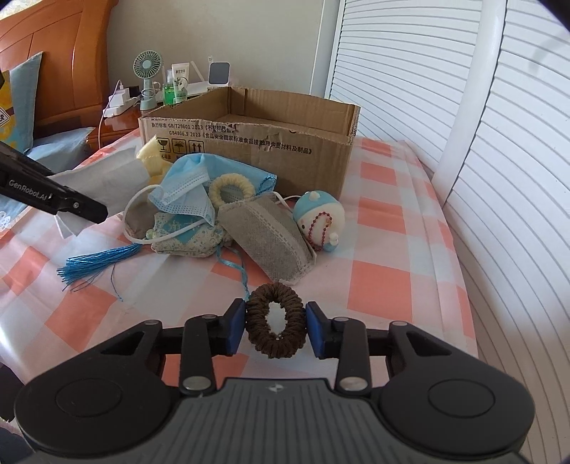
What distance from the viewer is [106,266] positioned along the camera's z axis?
0.197 metres

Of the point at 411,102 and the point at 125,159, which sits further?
the point at 411,102

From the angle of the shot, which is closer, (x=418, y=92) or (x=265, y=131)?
(x=265, y=131)

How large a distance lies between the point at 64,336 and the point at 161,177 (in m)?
0.170

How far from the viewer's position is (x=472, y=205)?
0.312m

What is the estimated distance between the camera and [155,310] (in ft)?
0.575

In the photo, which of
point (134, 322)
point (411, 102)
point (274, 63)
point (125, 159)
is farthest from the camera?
point (274, 63)

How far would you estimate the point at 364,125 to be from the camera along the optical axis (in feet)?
2.279

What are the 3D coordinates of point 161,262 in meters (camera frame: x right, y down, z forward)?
(-0.098, 0.015, 0.209)

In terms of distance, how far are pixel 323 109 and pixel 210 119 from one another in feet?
0.663

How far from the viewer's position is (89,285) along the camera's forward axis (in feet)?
0.592

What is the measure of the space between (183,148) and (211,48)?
2.706ft

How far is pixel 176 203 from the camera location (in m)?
0.191

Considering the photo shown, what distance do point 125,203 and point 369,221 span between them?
0.801 feet

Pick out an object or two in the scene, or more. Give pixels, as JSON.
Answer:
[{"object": "brown scrunchie", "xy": [276, 324]}]

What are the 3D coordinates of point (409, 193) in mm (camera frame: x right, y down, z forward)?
(181, -70, 332)

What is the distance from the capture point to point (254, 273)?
0.211 metres

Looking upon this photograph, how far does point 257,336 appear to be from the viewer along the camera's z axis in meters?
0.136
